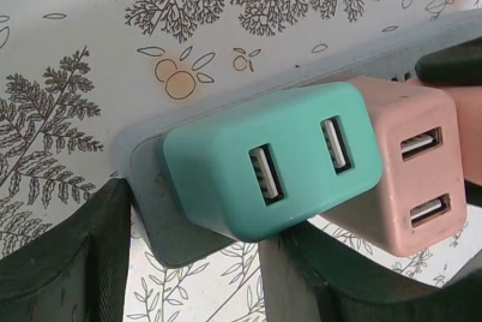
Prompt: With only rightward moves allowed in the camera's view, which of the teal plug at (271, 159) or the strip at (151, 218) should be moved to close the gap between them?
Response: The strip.

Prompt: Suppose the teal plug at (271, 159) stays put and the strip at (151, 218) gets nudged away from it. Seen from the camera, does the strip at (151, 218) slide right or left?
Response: Left.

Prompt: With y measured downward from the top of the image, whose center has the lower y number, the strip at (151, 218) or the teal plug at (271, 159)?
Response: The teal plug.

